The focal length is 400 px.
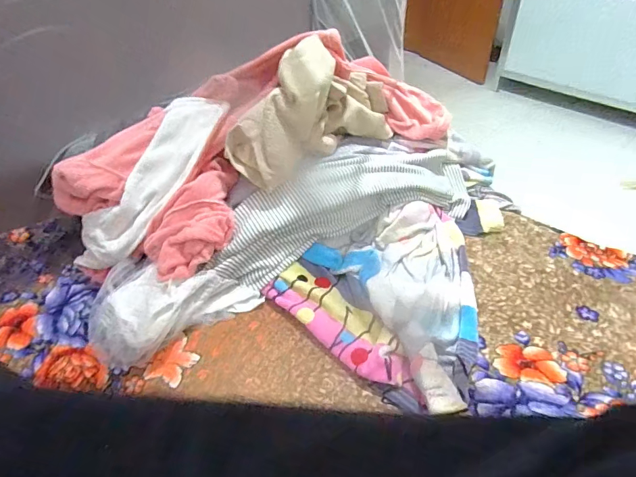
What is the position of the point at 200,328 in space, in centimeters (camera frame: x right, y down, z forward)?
(-20.7, 15.9, 72.4)

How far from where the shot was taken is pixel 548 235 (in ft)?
2.80

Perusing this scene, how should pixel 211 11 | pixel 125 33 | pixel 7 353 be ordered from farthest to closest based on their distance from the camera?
1. pixel 211 11
2. pixel 125 33
3. pixel 7 353

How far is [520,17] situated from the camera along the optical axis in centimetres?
238.6

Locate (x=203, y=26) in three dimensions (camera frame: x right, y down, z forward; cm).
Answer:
(-39.0, -72.5, 139.5)

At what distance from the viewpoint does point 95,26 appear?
1172mm

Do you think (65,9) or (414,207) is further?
(65,9)

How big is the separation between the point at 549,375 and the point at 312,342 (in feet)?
1.25

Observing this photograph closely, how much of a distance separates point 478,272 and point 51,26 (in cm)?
123.0

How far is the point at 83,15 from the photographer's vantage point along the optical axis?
3.726 ft

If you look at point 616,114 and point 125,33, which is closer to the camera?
point 125,33

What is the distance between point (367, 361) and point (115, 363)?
16.29 inches

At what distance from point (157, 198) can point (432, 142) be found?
1.965 feet

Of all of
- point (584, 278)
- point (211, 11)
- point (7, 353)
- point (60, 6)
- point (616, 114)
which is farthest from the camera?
point (616, 114)

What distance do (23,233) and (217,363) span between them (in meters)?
0.53

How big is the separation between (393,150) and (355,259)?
0.29 metres

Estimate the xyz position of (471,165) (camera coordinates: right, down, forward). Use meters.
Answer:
(0.365, -0.174, 0.944)

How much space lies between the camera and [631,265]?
77.7 centimetres

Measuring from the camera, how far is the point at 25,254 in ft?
2.76

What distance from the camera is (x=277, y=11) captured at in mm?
1531

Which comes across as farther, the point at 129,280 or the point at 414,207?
the point at 414,207

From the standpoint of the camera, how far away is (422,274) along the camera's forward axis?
792 millimetres

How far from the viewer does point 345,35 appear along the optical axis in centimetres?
92.6
